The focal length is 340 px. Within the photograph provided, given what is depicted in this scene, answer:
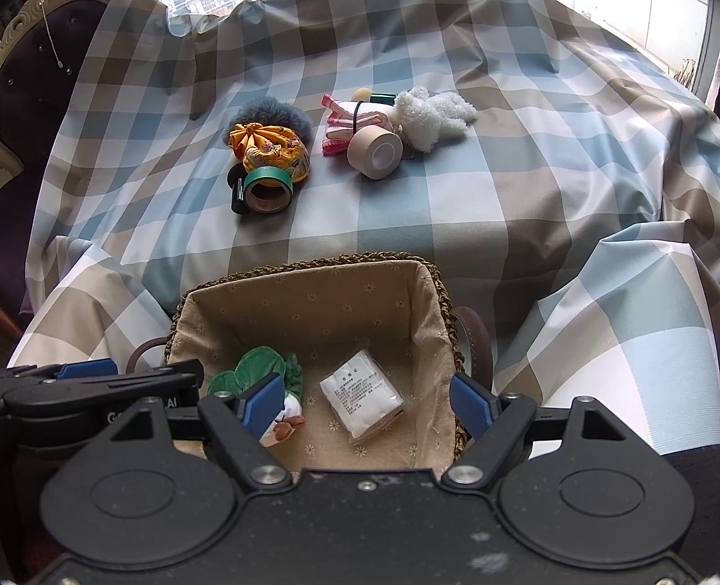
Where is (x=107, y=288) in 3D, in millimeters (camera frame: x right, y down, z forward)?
(-244, -8, 247)

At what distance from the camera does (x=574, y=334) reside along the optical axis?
0.182 meters

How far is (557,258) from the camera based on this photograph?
25.8cm

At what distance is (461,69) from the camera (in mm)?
410

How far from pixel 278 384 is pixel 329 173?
255 millimetres

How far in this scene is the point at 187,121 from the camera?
20.81 inches

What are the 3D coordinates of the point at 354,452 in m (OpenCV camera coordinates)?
(-0.011, 0.133, 0.267)

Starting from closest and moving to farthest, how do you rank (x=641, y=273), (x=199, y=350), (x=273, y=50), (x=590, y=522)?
1. (x=590, y=522)
2. (x=641, y=273)
3. (x=199, y=350)
4. (x=273, y=50)

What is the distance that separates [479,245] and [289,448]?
0.241 meters

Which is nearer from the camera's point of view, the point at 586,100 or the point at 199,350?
the point at 199,350

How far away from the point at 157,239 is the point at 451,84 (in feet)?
1.437

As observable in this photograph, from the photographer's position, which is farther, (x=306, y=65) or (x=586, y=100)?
(x=306, y=65)

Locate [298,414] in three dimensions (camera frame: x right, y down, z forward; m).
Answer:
(-0.057, 0.097, 0.263)

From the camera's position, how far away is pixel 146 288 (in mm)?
317

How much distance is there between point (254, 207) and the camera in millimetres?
304

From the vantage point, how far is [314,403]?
29.6 cm

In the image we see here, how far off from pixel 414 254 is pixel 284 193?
0.137m

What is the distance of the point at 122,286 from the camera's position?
27.3 centimetres

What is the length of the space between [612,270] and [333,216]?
23.2 centimetres

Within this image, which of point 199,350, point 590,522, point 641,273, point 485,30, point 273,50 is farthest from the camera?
point 273,50

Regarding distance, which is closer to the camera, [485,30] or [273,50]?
[485,30]

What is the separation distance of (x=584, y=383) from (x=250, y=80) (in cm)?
66.9

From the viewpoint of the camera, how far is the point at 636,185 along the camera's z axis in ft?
0.790
